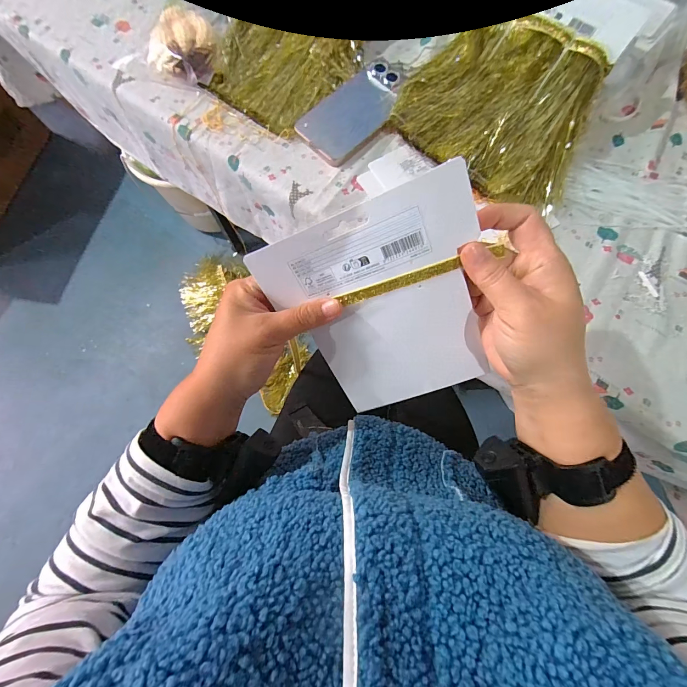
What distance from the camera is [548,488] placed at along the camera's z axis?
258 mm

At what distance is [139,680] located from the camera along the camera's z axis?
0.422 ft

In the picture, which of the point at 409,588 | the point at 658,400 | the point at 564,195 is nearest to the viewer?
the point at 409,588

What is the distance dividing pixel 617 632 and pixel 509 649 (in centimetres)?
4.9

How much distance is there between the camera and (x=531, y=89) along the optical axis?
360mm

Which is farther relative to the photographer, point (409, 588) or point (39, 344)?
point (39, 344)

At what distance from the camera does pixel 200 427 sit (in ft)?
0.859

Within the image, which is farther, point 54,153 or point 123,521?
point 54,153

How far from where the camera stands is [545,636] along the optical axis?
0.518 ft

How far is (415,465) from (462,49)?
470 millimetres

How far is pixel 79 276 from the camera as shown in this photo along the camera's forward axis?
1177 millimetres

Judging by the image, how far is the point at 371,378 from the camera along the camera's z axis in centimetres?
30.4

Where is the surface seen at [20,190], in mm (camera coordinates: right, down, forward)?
(-1259, -596, 1295)

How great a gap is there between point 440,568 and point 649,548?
0.177 m

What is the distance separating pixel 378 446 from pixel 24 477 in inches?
53.51

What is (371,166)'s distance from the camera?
1.291 ft

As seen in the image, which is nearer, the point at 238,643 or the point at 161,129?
the point at 238,643

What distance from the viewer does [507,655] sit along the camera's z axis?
157 mm

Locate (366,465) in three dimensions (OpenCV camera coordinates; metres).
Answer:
(0.020, 0.107, 0.290)

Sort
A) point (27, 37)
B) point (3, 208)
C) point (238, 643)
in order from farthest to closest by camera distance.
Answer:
point (3, 208) → point (27, 37) → point (238, 643)

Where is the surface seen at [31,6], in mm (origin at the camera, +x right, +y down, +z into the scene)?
(-418, -452, 445)

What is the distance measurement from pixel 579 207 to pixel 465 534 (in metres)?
0.388

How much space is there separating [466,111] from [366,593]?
0.449 m
